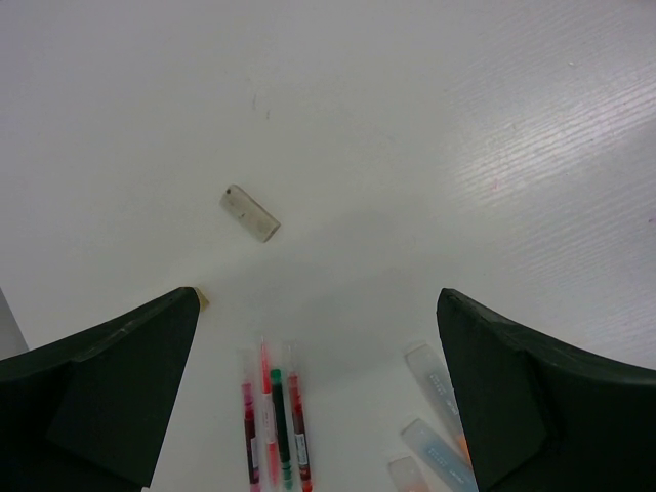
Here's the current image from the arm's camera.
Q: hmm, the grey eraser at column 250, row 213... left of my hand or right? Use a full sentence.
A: For alignment with the grey eraser at column 250, row 213, the direction of travel is left.
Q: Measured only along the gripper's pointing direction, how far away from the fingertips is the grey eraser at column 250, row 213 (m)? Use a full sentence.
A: In the gripper's forward direction, the gap from the tips to the grey eraser at column 250, row 213 measures 0.157m.
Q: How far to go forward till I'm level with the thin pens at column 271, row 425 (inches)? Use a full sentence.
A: To be level with the thin pens at column 271, row 425, the gripper must still advance 1.0in.
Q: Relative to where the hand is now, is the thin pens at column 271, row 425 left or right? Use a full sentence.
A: The thin pens at column 271, row 425 is positioned to the gripper's left.
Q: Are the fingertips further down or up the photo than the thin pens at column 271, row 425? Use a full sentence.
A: In the photo, the fingertips appear further up.
